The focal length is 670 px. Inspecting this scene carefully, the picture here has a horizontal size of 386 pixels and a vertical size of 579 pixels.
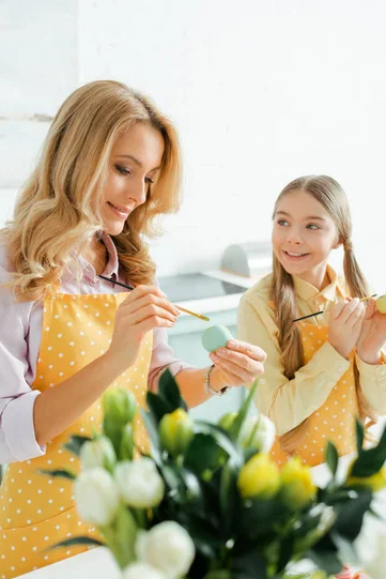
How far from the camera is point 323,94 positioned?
3.67 m

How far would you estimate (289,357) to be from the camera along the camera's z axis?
70.4 inches

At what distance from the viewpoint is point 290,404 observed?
66.7 inches

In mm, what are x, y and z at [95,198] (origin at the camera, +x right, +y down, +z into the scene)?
(-195, -182, 1349)

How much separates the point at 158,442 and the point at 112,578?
19.3 inches

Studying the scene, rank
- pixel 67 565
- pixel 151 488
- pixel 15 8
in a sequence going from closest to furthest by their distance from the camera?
1. pixel 151 488
2. pixel 67 565
3. pixel 15 8

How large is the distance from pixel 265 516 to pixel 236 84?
289 centimetres

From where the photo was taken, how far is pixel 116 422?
67cm

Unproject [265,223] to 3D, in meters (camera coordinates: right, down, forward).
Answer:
(0.38, -0.34, 3.47)

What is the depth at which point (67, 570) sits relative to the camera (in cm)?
108

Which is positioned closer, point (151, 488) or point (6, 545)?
point (151, 488)

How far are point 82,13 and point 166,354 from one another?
1.66 m

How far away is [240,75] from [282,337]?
1.84 m

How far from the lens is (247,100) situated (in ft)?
10.8

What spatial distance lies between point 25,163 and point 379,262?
247 centimetres

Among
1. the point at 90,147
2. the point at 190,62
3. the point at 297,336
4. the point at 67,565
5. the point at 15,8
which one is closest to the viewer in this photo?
the point at 67,565

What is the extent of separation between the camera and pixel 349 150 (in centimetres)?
387

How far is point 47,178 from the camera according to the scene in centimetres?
138

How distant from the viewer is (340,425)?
1.82m

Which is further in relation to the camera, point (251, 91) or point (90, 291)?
point (251, 91)

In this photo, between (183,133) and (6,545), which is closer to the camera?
(6,545)

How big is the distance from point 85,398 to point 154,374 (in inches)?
14.6

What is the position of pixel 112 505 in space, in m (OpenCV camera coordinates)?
(-0.07, 0.18, 0.58)
